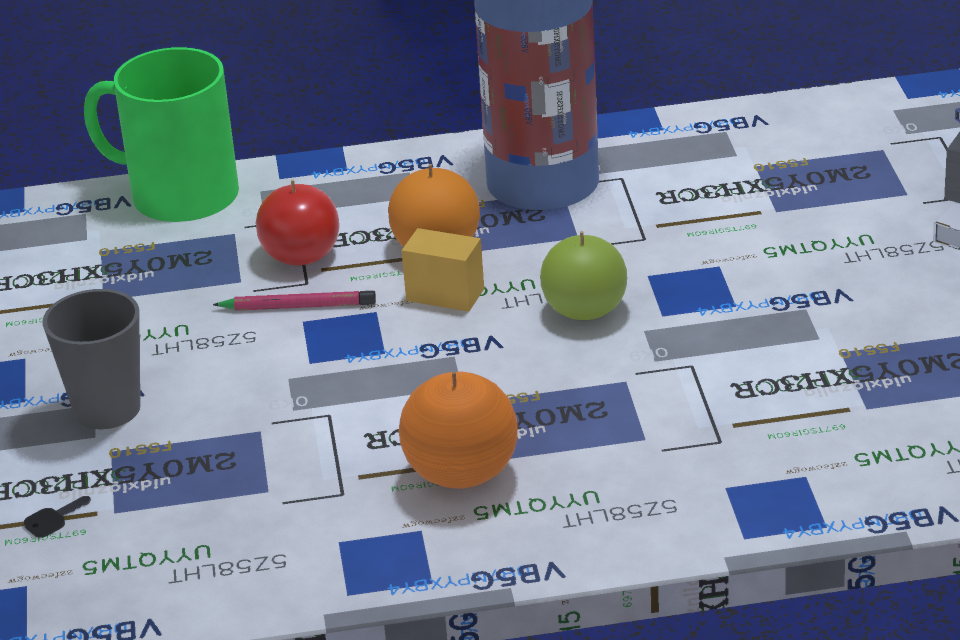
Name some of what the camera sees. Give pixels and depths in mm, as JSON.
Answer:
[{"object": "mug", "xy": [171, 133], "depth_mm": 1959}, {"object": "pen", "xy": [299, 300], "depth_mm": 1891}]

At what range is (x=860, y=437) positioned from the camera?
5.683 feet

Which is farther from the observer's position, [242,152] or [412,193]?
[242,152]

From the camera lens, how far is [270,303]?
6.206ft

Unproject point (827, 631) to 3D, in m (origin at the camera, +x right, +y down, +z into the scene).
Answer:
(0.356, 0.319, 2.654)

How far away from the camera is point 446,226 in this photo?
1904 millimetres

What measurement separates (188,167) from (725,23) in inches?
73.44

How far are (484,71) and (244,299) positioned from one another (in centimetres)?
25.1

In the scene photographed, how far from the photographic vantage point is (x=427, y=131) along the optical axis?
3525 mm

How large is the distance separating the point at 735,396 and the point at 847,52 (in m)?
1.94

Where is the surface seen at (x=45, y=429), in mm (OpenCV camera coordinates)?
(-301, 76, 1793)

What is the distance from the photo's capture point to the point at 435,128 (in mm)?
3530

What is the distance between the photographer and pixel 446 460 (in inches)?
65.79

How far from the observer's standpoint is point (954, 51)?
3.62 m

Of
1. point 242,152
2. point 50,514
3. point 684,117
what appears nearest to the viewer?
point 50,514

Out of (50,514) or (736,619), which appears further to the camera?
(736,619)

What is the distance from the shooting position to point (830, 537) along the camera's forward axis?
164.9 cm

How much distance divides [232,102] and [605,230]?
68.36 inches
